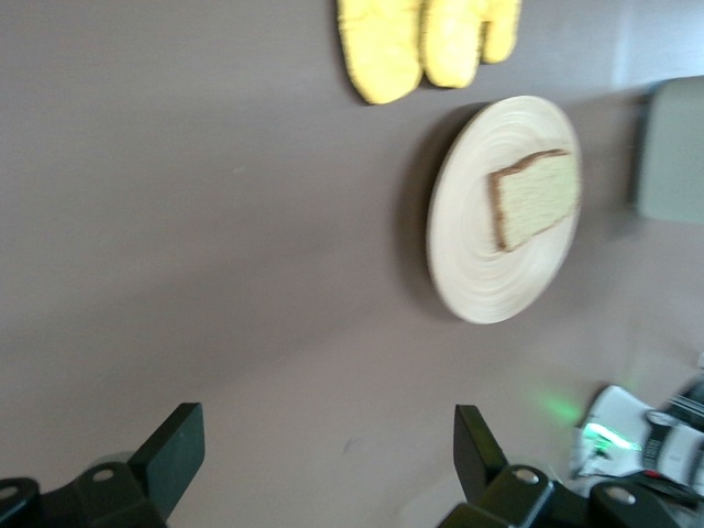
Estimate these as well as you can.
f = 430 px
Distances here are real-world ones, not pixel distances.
how far the spot at (x=151, y=66) from the spot at (x=653, y=113) 80.4 cm
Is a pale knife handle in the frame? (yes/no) No
At which pixel can you see the plate, and how far away, in centimetres? Not visible? Then just say "skip". (x=483, y=276), 59.9 cm
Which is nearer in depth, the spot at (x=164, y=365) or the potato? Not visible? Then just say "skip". skip
Compute the depth of the spot at (x=290, y=235) in camera coordinates. 43.3 cm
